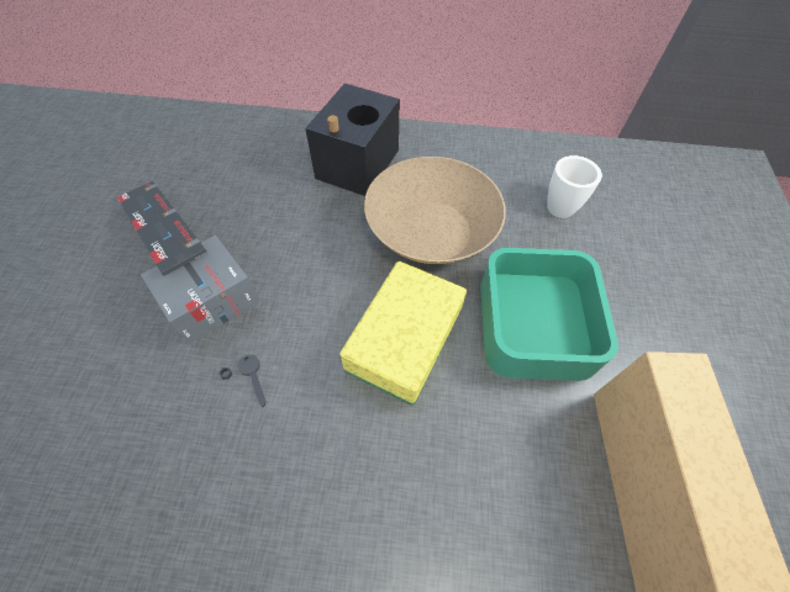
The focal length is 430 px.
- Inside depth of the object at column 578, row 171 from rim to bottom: 2.0 inches
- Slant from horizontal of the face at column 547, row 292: 0°
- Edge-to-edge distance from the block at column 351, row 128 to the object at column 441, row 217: 0.8 inches
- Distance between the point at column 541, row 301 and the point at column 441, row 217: 5.6 inches
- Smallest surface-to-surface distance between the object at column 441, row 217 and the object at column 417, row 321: 0.2 inches
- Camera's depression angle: 59°
